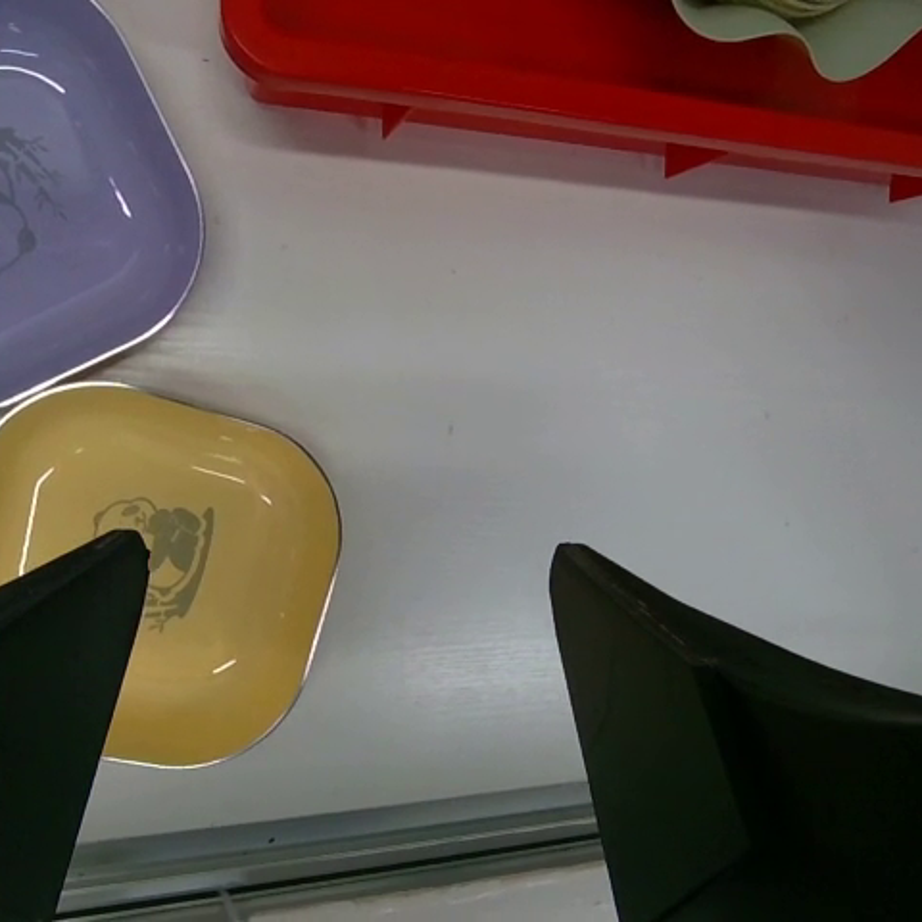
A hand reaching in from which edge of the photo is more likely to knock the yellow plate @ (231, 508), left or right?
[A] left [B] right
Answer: A
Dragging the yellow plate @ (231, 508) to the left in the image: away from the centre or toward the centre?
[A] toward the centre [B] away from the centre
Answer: B
